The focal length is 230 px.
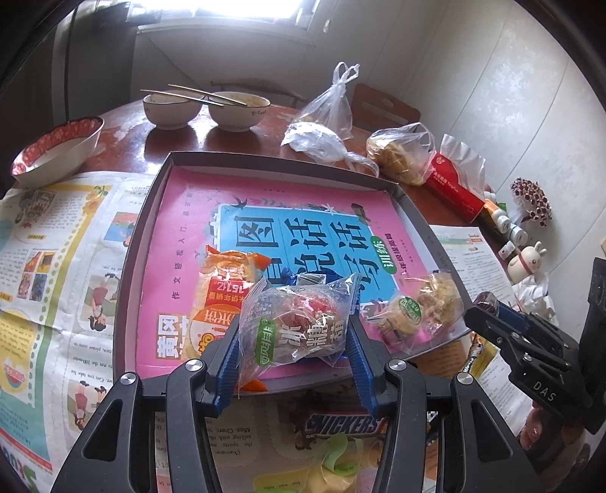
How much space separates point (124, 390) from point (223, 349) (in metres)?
0.044

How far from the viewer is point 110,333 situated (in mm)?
120

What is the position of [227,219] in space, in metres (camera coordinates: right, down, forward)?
(-0.066, -0.037, 0.207)

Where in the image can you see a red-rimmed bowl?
(57, 152)

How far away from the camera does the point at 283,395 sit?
0.138m

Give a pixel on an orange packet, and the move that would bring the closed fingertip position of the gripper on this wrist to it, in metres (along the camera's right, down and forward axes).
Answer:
(224,288), offset (-0.045, -0.017, 0.007)

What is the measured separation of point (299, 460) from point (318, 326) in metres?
0.100

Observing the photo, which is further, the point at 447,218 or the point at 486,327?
the point at 447,218

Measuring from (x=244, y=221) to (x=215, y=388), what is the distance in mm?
166

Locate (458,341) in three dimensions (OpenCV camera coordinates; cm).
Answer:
(18.5, 9.4, 21.1)

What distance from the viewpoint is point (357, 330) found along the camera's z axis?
0.101 meters

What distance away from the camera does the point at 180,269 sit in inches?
6.36

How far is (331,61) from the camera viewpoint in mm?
890

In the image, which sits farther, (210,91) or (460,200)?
(210,91)

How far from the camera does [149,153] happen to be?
0.852 ft

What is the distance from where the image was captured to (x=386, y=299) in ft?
0.671

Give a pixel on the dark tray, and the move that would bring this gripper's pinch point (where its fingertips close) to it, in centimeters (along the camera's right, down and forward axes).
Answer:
(265,161), offset (-3.7, -14.6, 11.6)

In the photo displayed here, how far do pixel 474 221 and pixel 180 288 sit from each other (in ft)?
2.056

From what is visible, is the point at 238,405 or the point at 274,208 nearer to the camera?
the point at 238,405

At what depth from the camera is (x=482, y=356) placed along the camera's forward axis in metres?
0.156
